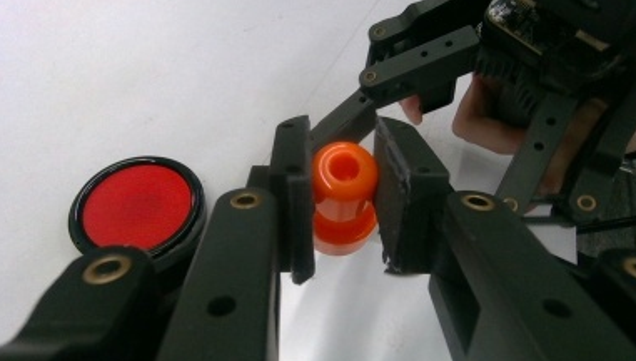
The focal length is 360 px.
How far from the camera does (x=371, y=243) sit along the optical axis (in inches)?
8.25

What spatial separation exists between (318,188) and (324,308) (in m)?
0.101

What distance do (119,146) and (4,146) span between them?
0.067 metres

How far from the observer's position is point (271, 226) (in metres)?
0.072

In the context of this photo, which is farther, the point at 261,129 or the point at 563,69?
the point at 261,129

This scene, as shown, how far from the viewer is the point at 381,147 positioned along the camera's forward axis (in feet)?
0.353

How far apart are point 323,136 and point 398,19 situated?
0.063 metres

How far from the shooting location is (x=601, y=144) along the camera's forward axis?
0.118 m

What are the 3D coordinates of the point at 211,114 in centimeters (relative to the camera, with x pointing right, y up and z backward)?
(-7.5, 4.7, -25.6)

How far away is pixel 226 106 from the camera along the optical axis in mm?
263

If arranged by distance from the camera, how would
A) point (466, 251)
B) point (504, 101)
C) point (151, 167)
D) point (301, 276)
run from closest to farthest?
1. point (466, 251)
2. point (301, 276)
3. point (504, 101)
4. point (151, 167)

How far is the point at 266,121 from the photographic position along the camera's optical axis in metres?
0.258

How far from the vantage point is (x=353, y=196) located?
0.106 meters

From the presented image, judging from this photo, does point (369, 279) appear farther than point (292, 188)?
Yes

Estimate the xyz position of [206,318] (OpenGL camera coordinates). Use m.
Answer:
(-0.016, -0.020, -0.052)

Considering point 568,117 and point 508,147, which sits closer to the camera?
point 568,117

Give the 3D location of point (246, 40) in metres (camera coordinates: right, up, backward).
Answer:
(-0.062, 0.120, -0.311)

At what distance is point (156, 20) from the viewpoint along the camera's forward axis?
1.032ft

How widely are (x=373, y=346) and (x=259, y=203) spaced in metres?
0.130

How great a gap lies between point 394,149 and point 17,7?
372 millimetres

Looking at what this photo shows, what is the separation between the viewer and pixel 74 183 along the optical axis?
0.697ft

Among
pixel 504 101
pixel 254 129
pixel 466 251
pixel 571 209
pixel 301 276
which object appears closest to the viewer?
pixel 466 251

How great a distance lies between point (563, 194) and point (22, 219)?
0.842 ft
